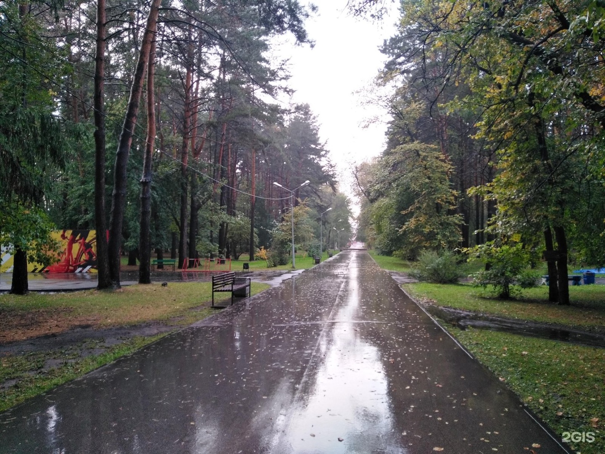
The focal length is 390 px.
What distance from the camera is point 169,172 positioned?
2866 cm

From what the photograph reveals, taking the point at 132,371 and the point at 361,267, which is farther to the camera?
the point at 361,267

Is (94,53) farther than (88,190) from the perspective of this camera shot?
No

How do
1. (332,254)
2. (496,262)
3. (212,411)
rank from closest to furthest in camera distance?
(212,411) < (496,262) < (332,254)

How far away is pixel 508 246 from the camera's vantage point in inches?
520

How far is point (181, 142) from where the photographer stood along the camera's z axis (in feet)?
98.0

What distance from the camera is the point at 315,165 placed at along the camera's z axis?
175ft

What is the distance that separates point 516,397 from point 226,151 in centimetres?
3498

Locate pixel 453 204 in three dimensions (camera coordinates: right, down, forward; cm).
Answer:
(1128, -171, 2933)

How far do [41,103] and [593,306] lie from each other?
1859 centimetres

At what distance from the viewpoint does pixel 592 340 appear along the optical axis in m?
8.01

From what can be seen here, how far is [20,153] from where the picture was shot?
766 centimetres

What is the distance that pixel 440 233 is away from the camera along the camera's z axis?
2622 cm

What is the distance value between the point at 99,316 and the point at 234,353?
5366 mm

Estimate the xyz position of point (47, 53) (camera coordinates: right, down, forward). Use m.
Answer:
(-7.53, -5.12, 11.62)

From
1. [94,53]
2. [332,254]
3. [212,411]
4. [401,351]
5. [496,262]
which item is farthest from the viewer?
[332,254]

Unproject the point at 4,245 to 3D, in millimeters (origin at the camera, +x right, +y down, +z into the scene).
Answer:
(-8408, 528, 11125)

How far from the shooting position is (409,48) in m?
7.90

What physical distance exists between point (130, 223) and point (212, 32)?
1509 cm

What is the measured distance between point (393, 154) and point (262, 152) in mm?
11537

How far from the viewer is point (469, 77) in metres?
10.8

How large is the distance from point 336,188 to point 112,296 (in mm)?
48190
